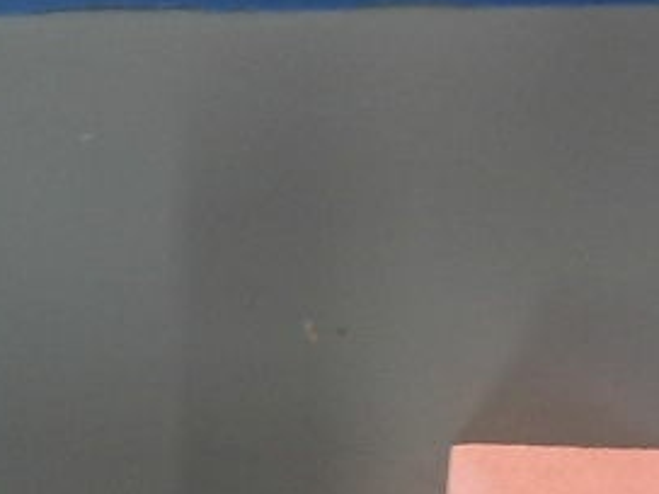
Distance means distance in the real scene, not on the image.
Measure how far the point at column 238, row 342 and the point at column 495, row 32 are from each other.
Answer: 3.7in
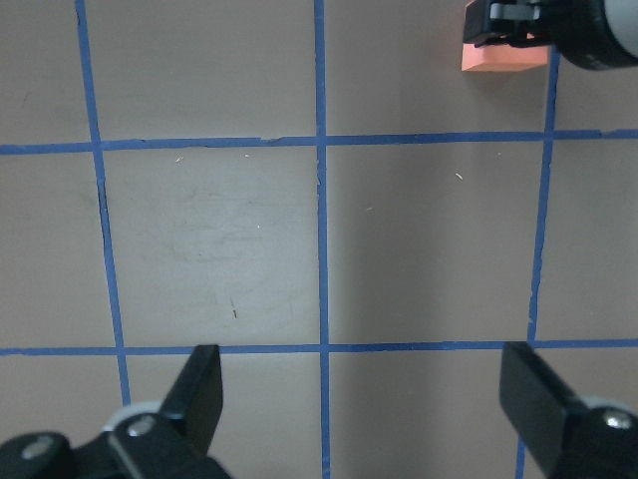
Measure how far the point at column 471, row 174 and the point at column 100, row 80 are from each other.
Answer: 15.8in
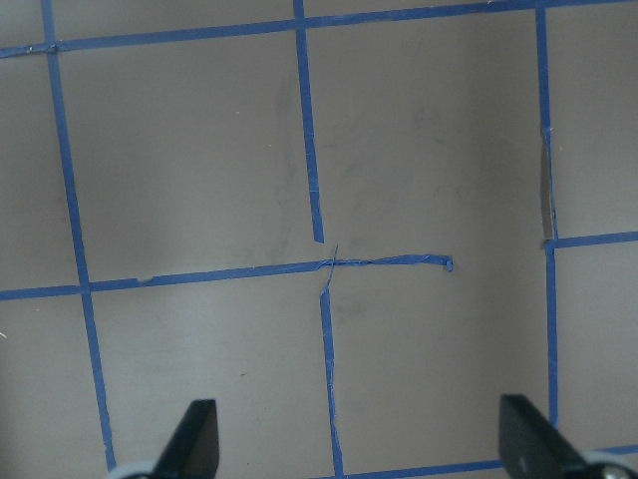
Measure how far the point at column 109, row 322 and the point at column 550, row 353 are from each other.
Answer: 18.4in
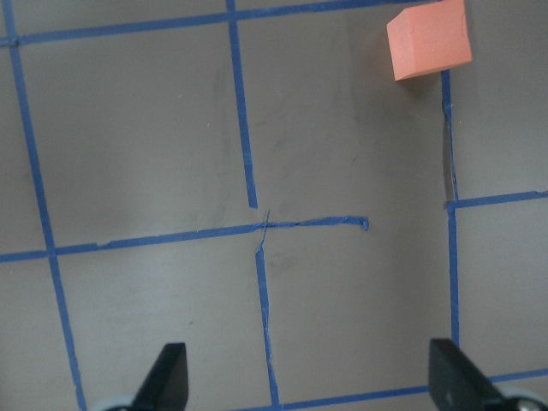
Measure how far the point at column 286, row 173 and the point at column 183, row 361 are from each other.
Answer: 13.4in
